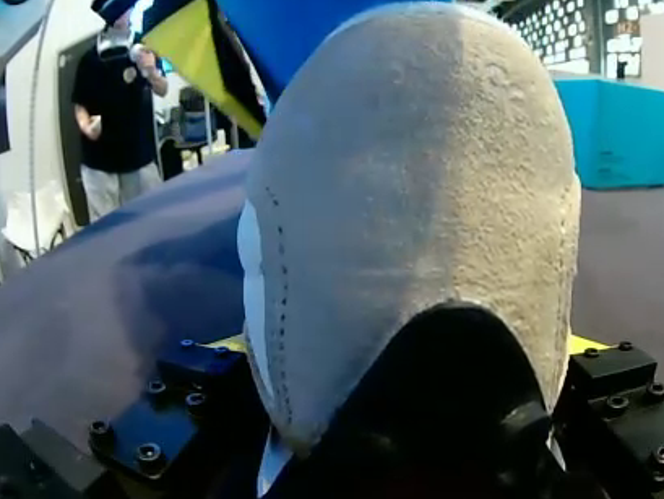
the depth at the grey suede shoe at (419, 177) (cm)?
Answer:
5.3 cm.
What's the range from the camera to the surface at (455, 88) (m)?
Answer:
0.050 m.
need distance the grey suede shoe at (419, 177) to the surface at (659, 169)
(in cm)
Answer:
49.4 cm.
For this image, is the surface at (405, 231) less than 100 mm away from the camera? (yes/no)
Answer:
Yes.
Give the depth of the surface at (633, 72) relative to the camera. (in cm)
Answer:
333.1 cm.
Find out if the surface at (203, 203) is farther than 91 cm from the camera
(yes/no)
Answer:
No.
